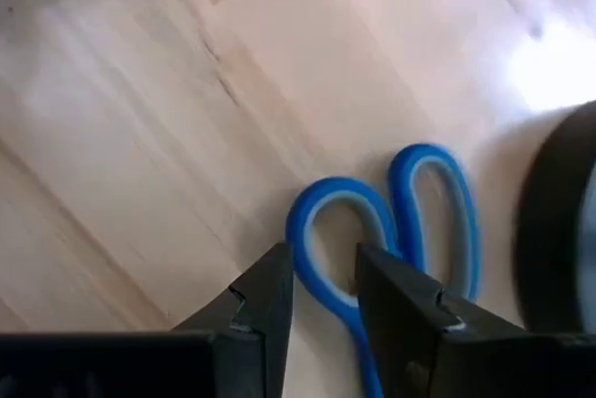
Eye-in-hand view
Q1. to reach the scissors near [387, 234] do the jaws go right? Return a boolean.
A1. true

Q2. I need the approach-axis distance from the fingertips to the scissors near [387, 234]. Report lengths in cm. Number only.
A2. 2.5

